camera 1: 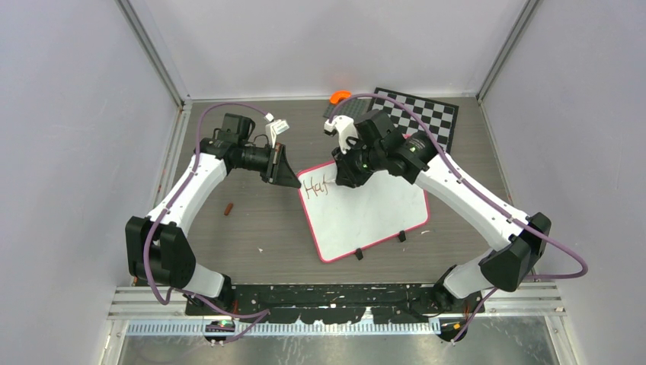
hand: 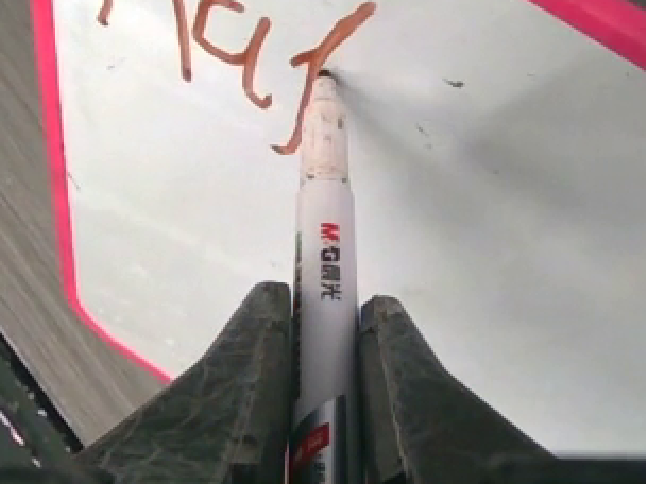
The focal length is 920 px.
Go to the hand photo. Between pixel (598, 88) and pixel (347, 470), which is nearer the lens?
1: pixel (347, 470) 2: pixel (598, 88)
1: pixel (347, 470)
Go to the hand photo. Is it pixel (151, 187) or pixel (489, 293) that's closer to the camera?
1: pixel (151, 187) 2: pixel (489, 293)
2: pixel (489, 293)
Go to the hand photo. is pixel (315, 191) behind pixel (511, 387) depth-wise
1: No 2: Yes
1: No
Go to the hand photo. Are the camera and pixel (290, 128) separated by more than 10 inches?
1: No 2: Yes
1: No
